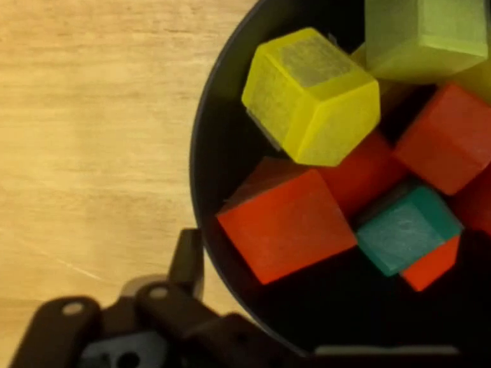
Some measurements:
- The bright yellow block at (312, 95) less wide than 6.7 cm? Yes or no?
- Yes.
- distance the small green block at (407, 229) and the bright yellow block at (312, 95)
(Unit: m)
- 0.070 m.
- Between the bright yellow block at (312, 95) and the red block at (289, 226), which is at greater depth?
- The red block.
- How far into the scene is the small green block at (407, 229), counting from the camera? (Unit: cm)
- 18.7 cm.
